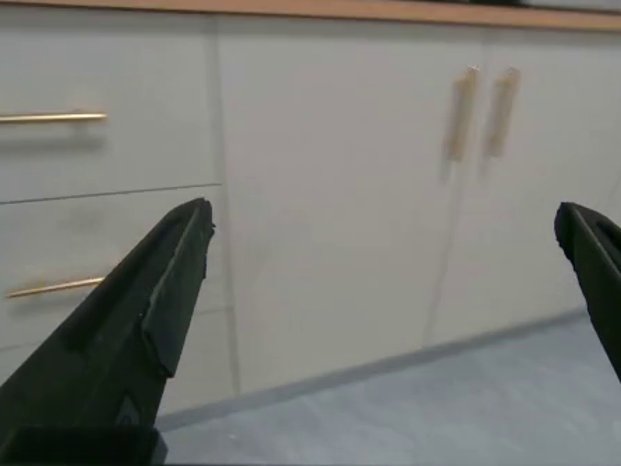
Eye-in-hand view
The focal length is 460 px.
The surface at (x=186, y=403) closer than the drawers at (x=35, y=214)? Return JSON. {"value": false}
How far back from the lens is the surface at (x=258, y=39)? Measure in cm. Return JSON. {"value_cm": 56}
What's the depth to the surface at (x=452, y=342)? Measure in cm. Return JSON. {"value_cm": 109}
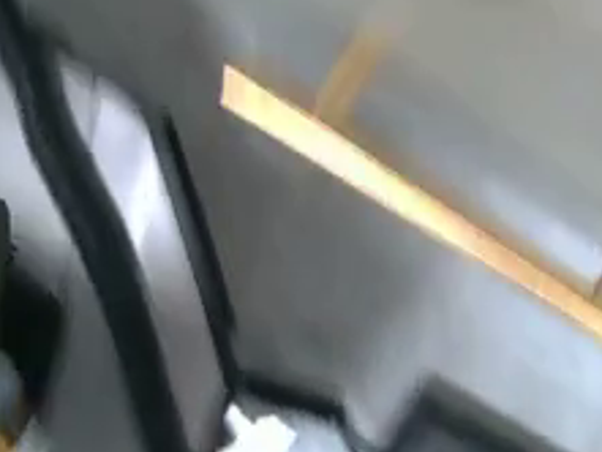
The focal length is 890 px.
The surface at (x=80, y=178) closer than the surface at (x=513, y=434)? Return JSON. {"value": true}
How far back from the lens is the surface at (x=47, y=314)? Measure in cm. Return JSON. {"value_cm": 45}
What's the depth to the surface at (x=34, y=227)? Measure in cm. Return JSON. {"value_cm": 44}
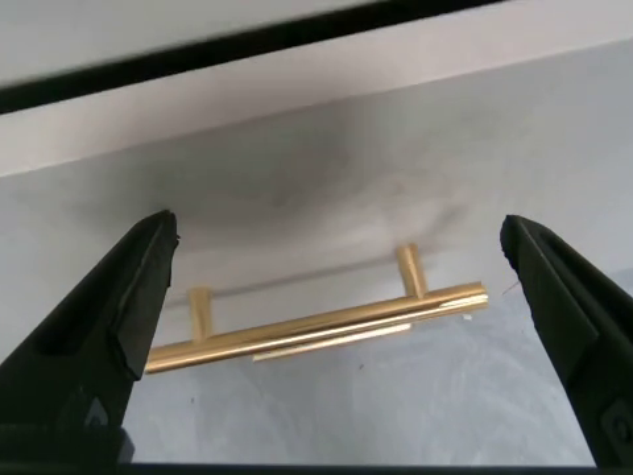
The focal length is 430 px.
How far back from the lens is the surface at (x=503, y=414)? Measure in cm. Return JSON. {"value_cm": 57}
What's the depth to the surface at (x=334, y=413)? Measure in cm. Return JSON. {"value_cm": 60}
